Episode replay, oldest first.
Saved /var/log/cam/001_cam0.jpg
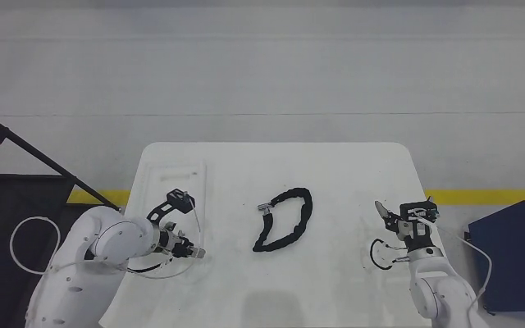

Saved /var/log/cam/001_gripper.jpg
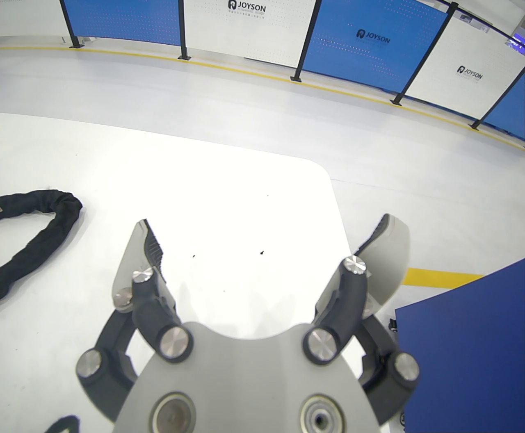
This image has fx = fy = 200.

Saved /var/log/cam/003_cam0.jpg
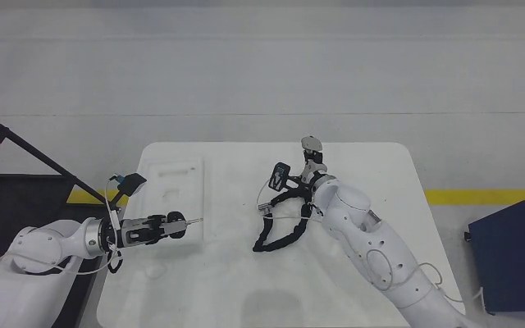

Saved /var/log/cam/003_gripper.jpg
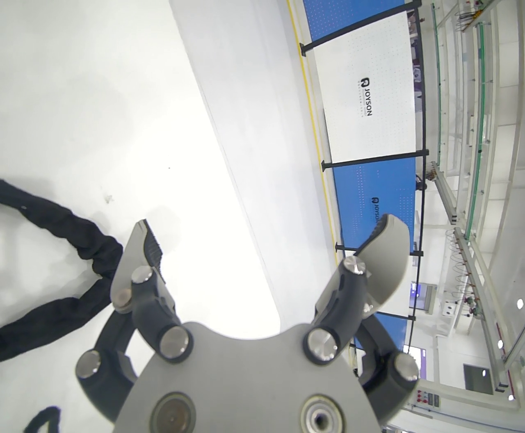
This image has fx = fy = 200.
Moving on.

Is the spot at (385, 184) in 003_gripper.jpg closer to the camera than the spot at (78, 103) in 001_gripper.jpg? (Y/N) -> N.
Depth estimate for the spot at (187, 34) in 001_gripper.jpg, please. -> 7.1 ft.
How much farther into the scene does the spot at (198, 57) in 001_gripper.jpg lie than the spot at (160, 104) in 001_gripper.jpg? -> 2.3 ft.
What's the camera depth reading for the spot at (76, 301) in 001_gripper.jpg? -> 0.7 ft.
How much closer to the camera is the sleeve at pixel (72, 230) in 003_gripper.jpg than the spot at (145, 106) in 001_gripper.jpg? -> 4.7 ft.
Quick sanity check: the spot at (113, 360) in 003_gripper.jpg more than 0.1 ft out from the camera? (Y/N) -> Y.
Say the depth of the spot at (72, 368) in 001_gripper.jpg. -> 0.6 ft.
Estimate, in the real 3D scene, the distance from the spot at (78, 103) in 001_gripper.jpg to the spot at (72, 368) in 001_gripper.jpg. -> 6.9 ft.
